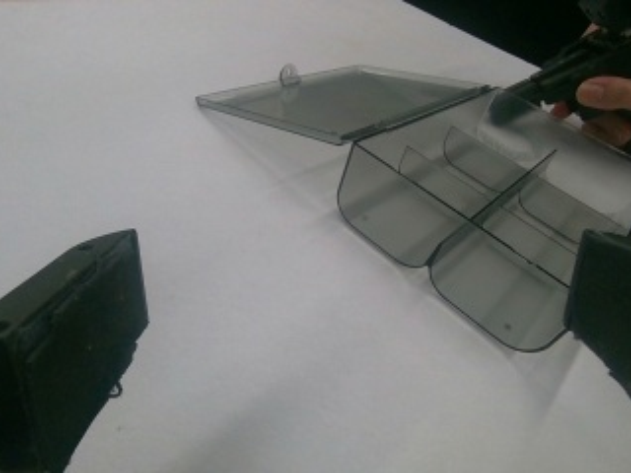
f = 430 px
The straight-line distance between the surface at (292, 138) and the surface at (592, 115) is 26.7 centimetres.
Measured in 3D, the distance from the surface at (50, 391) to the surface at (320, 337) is 12.3 centimetres.
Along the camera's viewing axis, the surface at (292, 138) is 28.3 centimetres out.
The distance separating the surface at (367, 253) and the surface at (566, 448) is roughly 11.6 centimetres.
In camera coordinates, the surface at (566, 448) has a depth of 16.6 centimetres.
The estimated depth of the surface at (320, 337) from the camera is 17.5 centimetres.
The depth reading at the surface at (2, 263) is 16.2 centimetres.
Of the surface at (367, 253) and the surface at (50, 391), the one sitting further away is the surface at (367, 253).
